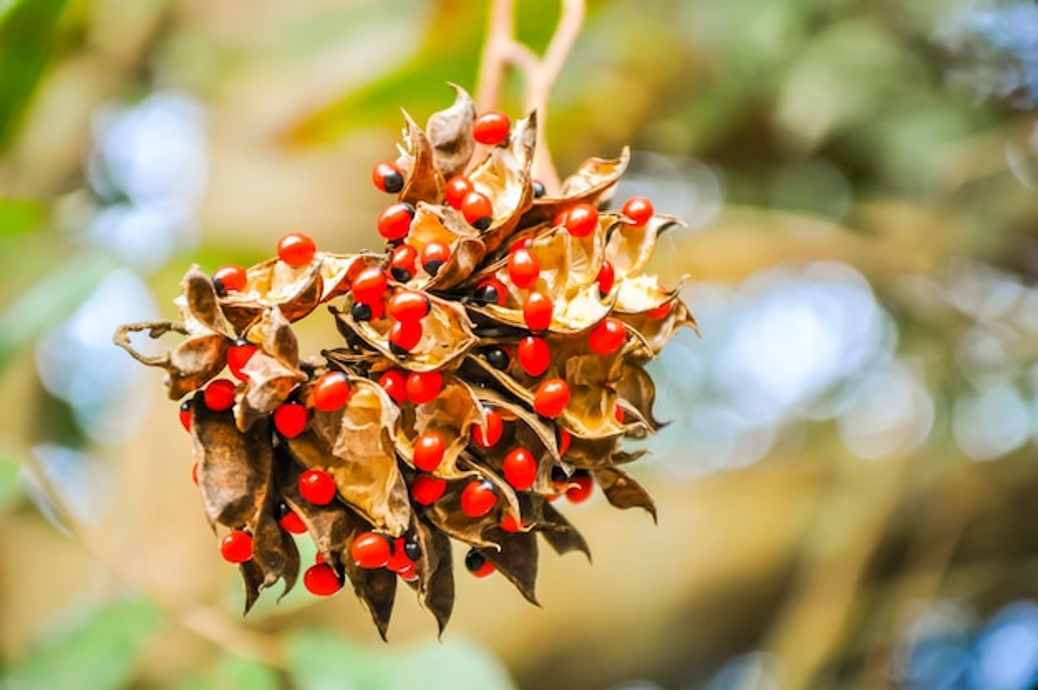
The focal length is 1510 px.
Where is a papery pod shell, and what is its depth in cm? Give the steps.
Location: (433, 335)
Edges: (344, 325), (476, 339)
Size in the image = sqrt((476 - 344)^2 + (339 - 325)^2) = 133 px
Actual size: about 2.3 cm
Distance from the camera = focal length * actual size / size in the image = 1510 * 2.3 / 133 = 26.1 cm
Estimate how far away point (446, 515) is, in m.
0.270
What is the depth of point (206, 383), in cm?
25.5
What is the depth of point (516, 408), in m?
0.266
